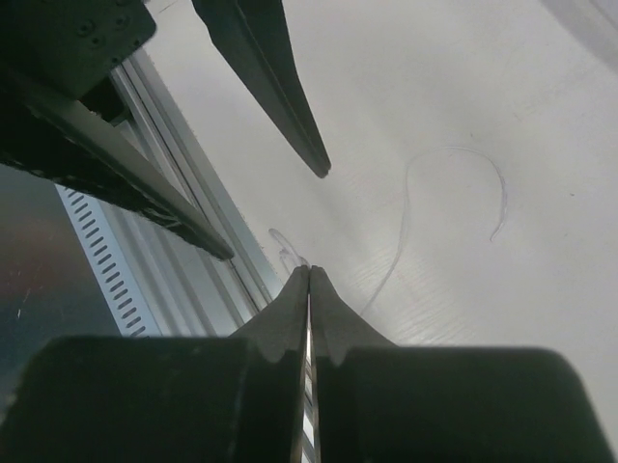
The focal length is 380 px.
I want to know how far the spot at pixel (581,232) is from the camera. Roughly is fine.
Roughly 13 inches

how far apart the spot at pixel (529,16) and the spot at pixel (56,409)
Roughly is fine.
Roughly 18 inches

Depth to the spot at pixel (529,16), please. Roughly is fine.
Roughly 14 inches

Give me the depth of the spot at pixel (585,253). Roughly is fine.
Roughly 12 inches

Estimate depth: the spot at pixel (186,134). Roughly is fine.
Roughly 16 inches

